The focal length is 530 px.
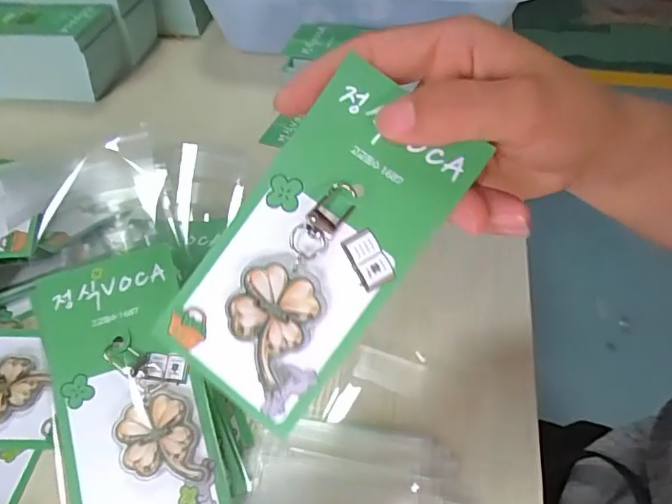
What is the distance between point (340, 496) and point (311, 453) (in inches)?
0.93

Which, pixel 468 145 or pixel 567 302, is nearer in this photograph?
pixel 468 145

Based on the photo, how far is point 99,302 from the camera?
9.96 inches

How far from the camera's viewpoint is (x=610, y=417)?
3.703ft

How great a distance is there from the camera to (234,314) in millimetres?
194

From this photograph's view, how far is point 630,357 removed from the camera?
1.143 meters

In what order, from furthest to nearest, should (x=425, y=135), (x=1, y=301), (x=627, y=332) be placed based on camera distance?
(x=627, y=332) > (x=1, y=301) > (x=425, y=135)

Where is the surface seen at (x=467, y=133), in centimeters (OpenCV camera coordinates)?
(4.6, -4.2, 18.5)

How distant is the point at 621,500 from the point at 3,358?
381 millimetres

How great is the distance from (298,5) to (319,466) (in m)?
0.386

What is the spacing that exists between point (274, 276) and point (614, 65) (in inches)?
85.80

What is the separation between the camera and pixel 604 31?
2040 mm

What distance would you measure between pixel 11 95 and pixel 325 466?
1.411ft

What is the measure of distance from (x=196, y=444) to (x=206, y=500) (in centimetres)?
2.4

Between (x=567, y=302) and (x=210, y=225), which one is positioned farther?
(x=567, y=302)

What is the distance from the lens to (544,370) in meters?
1.196

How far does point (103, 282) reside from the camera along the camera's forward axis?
0.255m

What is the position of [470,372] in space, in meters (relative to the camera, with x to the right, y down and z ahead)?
(0.072, 0.065, 0.283)

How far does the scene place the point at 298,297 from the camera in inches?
7.50

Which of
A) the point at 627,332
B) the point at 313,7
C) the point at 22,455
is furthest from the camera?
the point at 627,332

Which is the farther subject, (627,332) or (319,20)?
(627,332)

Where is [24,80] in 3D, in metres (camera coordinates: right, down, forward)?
(-0.270, -0.149, 0.458)

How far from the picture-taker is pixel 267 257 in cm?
19.6
